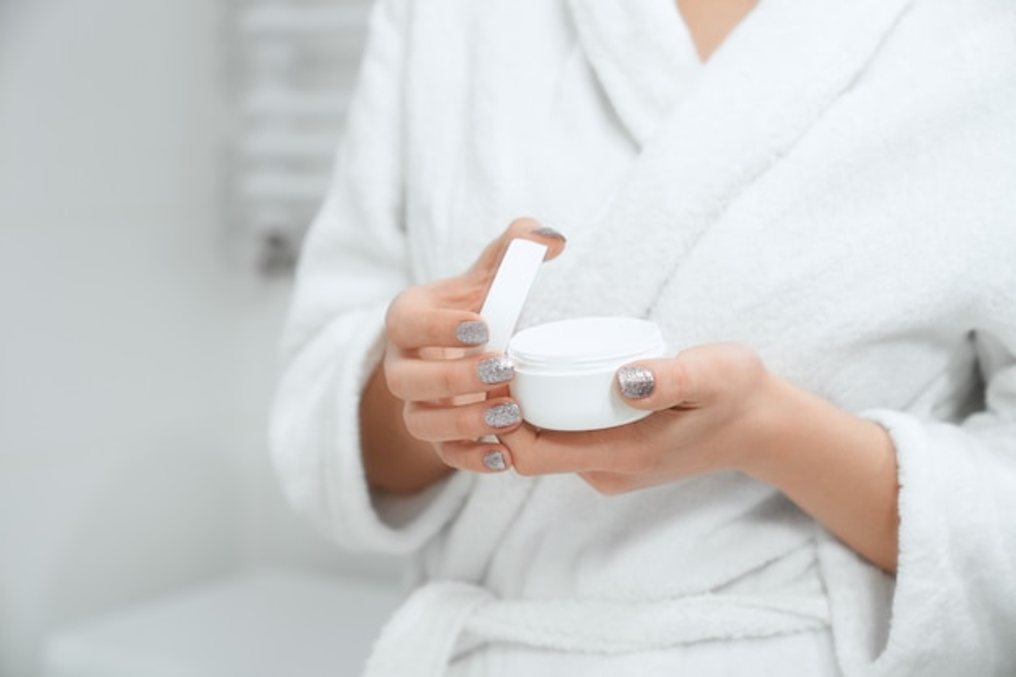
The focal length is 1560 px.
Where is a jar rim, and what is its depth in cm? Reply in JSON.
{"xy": [585, 343], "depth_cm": 74.7}
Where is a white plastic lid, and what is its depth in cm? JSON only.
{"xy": [510, 291], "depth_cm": 73.4}
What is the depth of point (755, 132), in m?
0.837
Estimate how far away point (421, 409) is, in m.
0.764
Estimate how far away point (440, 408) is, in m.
0.753
